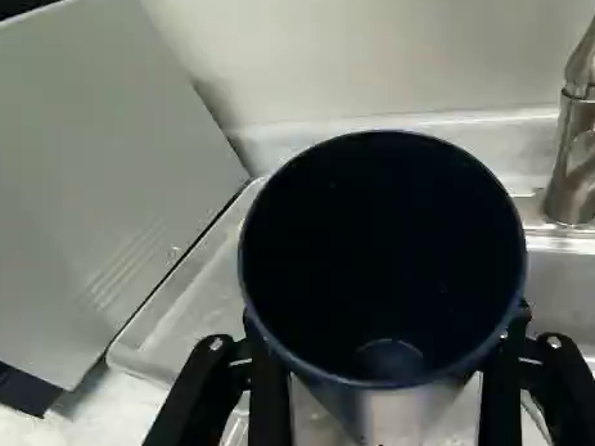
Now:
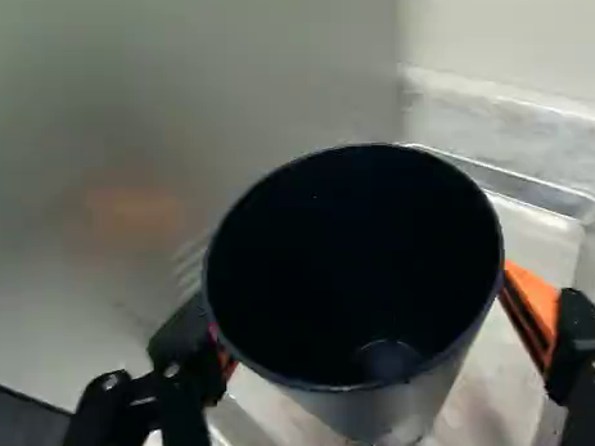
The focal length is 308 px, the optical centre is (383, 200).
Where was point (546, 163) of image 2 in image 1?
hidden
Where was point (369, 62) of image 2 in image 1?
[193, 139]
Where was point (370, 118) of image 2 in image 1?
[214, 171]
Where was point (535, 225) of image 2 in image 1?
hidden
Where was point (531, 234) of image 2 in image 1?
hidden
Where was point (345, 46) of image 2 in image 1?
[167, 138]
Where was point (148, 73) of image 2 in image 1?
[39, 196]
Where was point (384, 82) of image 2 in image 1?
[216, 146]
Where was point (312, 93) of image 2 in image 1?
[152, 171]
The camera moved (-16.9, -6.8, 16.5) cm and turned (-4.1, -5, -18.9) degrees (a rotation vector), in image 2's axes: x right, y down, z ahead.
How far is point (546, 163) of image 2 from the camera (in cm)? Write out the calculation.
In image 1: hidden, so can't triangulate
Estimated depth ≈ 33.3 cm
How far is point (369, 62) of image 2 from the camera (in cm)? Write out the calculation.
In image 1: (193, 139)
Lens distortion: small
With the camera's turn undone = (193, 139) rotated by (4.1, 5, 18.9) degrees = (256, 66)
Disparity in x = 256 - 369 = -113 px
Pixels from centre = 256 - 383 = -127 px
Depth = (focal length × move right - pixels from centre × move ahead) / disparity = (308 × (-16.9) - (-127) × 16.5) / (-113) = (-5205.2 - (-2095.5)) / (-113) = -3109.7 / (-113) = 27.5 cm
